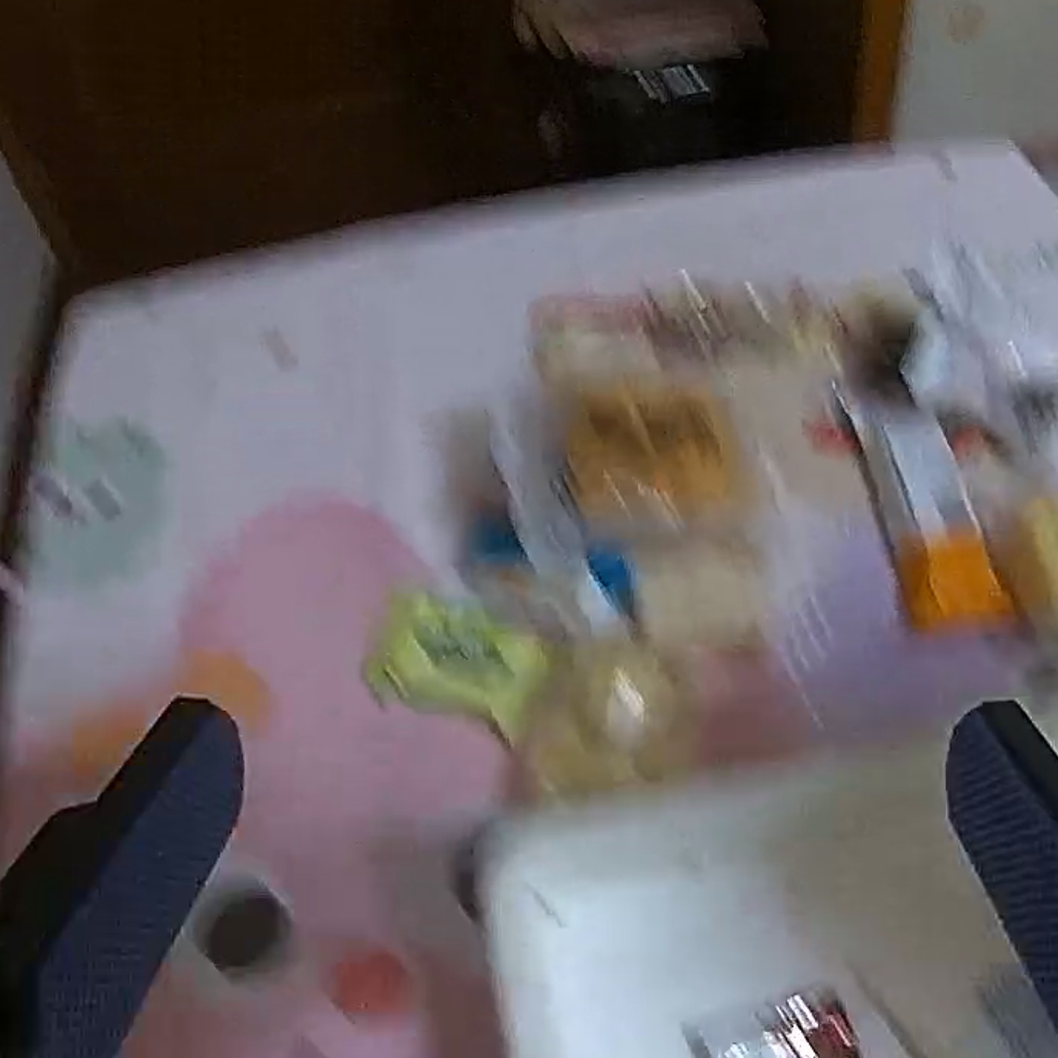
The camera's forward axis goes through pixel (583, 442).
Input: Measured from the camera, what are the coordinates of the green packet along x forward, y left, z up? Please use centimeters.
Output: (39.0, 5.3, -8.4)
